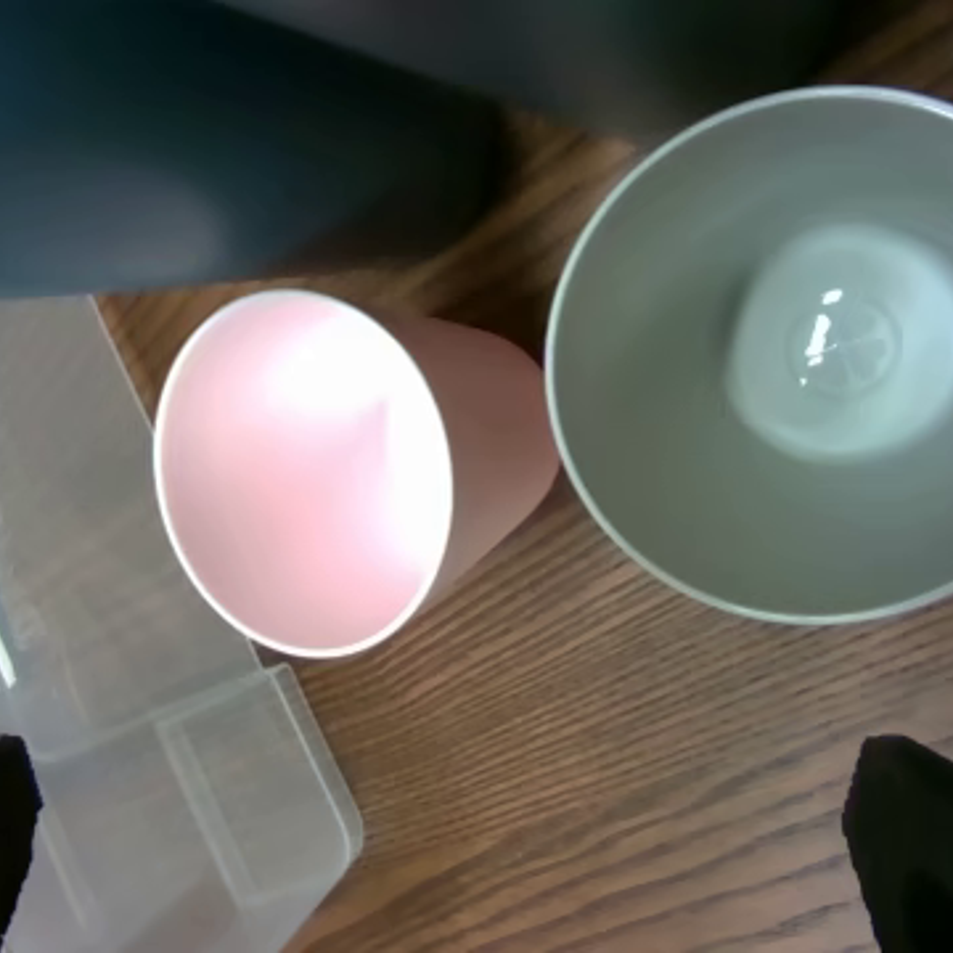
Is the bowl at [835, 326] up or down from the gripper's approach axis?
up
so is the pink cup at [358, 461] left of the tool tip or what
Yes.
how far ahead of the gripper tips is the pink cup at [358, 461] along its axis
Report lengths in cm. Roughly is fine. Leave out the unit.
14
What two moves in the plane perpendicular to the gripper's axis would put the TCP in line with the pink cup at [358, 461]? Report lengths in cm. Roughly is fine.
left 2 and down 2
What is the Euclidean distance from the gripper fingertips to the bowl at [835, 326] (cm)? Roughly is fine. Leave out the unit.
15
